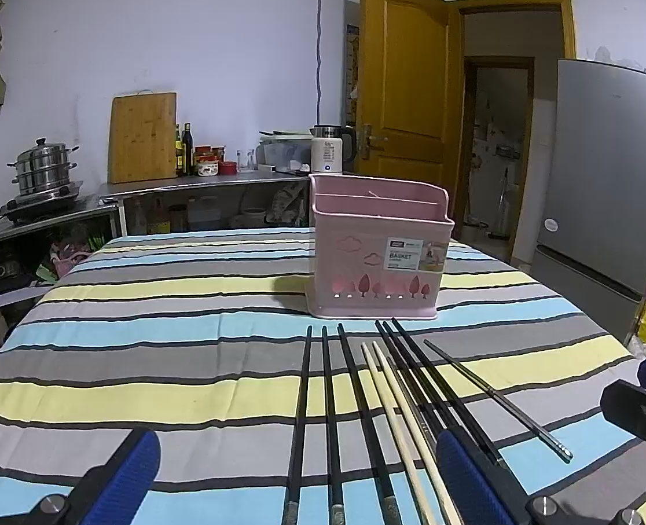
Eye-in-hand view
Is point [204, 433] more than 9 centimeters from where the picture was taken?
Yep.
distance camera point [256, 260]
The distance between the lens and point [256, 260] is 50.3 centimeters.
Which one is closer to the lens, point [41, 128] or point [440, 505], in this image?
Of point [41, 128] and point [440, 505], nearest the camera position is point [440, 505].
Depth of point [388, 506] from the viewer?
Point [388, 506] has a depth from the camera of 16.4 centimeters.
Please compare point [210, 292] and point [540, 216] and say which is nearer to the camera.
Weighing point [210, 292] against point [540, 216] for camera distance, the nearer is point [210, 292].
Point [210, 292] from point [41, 128], distance?
A string stretched from point [210, 292] to point [41, 128] would measure 155.9 centimeters.
Roughly how far is point [440, 505] from point [204, 433] in the actual scene?
The distance from point [440, 505] to point [204, 433] is 15.8 centimeters.
